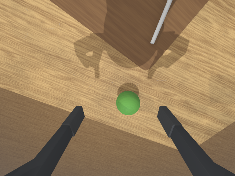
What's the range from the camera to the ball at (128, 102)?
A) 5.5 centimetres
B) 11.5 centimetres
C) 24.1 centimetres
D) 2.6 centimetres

B) 11.5 centimetres

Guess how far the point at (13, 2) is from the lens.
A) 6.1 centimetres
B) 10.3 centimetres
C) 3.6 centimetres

B) 10.3 centimetres

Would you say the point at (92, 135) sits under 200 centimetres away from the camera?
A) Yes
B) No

A) Yes

